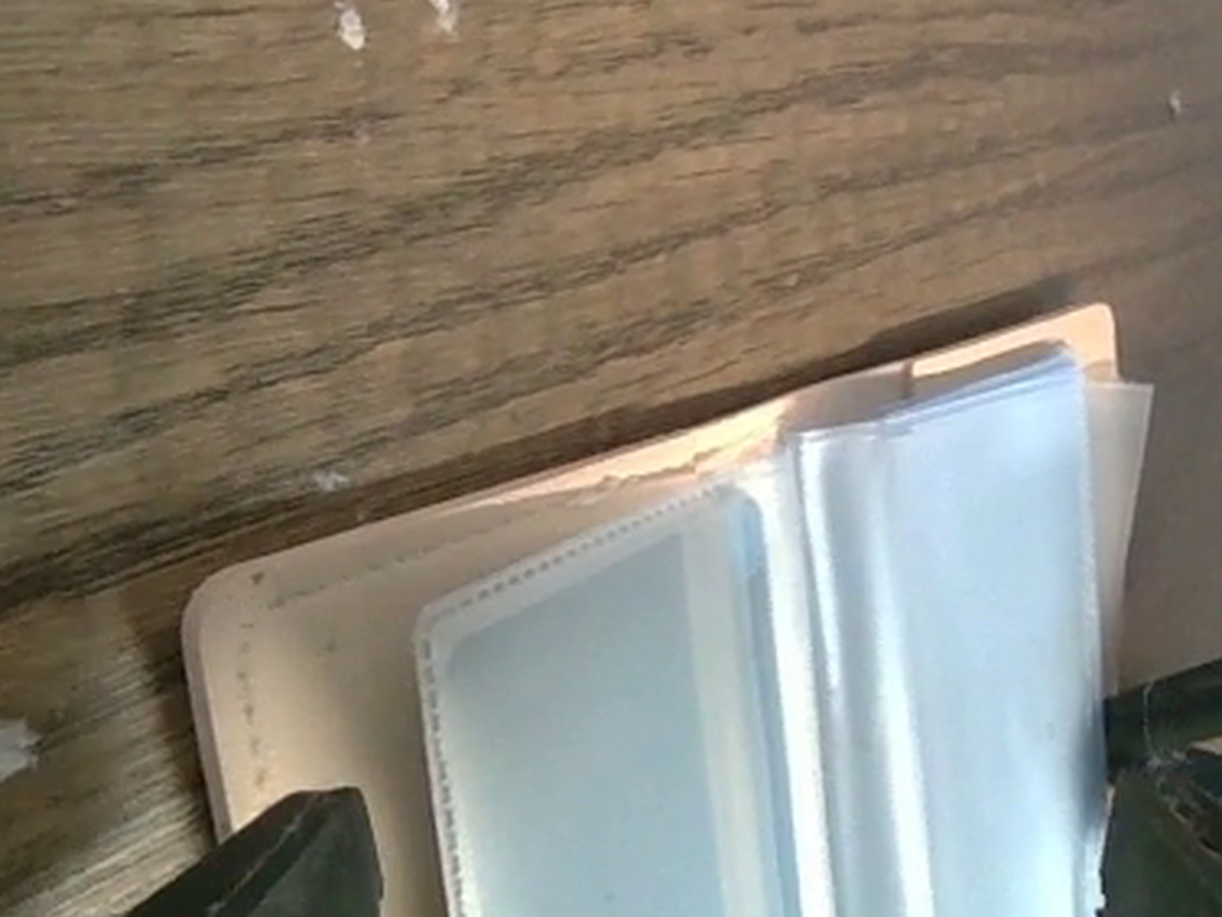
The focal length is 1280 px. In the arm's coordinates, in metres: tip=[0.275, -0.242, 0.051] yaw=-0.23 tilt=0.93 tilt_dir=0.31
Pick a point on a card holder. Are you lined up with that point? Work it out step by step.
Card holder: pixel (768, 762)
Where the gripper would land if lowered vertically: (479, 778)
Gap right in the picture ~ 0.043 m
Gap up in the picture ~ -0.008 m
Picture right, in the arm's axes = (cos(yaw), sin(yaw)) = (cos(-0.23), sin(-0.23)) = (0.974, -0.228)
Picture up, in the arm's axes = (-sin(yaw), cos(yaw)) = (0.228, 0.974)
Move = gap right * picture right + gap up * picture up = 0.043 * (0.974, -0.228) + (-0.008) * (0.228, 0.974) = (0.040, -0.018) m
New position = tip + move = (0.275, -0.242) + (0.040, -0.018) = (0.315, -0.260) m
Distance to move = sqrt(0.040**2 + (-0.018)**2) = 0.044 m
Lined up (within 0.02 m)? 0.044 >= 0.02, so no
